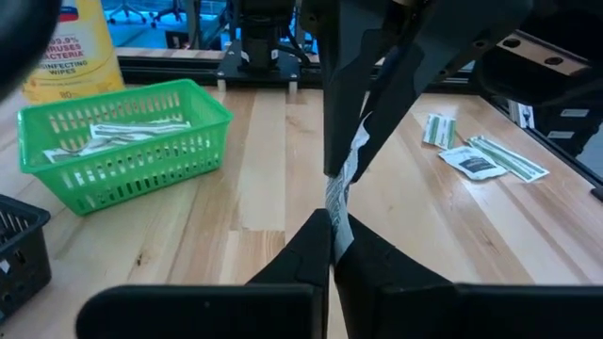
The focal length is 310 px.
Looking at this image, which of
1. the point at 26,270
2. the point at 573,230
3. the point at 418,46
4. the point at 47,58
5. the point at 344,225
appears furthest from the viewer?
the point at 47,58

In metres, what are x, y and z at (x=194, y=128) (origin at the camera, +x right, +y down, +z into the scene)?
(-0.094, -0.038, 0.262)

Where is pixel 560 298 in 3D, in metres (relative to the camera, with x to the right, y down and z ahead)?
(0.030, 0.015, 0.035)

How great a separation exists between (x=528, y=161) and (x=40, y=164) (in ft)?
1.54

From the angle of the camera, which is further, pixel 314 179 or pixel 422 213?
pixel 314 179

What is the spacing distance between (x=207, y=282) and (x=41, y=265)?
0.10 metres

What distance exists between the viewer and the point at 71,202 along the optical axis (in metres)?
0.23

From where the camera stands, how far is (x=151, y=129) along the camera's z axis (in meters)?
0.30

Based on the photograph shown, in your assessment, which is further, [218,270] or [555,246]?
[555,246]

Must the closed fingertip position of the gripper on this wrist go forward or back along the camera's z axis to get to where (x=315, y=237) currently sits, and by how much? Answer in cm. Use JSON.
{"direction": "back", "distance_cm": 2.8}

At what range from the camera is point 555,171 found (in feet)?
1.09

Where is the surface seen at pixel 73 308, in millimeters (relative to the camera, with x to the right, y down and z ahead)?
(-142, 84, 186)

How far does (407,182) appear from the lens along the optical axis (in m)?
0.31

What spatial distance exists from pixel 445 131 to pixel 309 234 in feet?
1.18

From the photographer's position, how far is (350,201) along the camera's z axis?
279mm

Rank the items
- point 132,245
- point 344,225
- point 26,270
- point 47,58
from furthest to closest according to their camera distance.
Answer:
point 47,58, point 132,245, point 26,270, point 344,225

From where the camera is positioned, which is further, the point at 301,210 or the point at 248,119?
the point at 248,119

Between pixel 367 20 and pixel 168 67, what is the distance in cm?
46.4

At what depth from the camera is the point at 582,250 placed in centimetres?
24.5

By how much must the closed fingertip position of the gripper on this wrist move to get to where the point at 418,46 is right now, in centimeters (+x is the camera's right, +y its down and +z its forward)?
(3.3, -6.6, 0.3)

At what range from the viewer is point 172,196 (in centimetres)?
27.2

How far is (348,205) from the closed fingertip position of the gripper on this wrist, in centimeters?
16.7

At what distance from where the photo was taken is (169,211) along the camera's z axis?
257 mm

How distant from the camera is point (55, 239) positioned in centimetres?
22.7

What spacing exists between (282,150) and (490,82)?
23.1 centimetres

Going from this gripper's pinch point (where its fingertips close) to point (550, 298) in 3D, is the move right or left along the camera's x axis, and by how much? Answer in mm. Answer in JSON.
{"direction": "right", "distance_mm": 18}

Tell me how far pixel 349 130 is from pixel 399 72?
3.0 centimetres
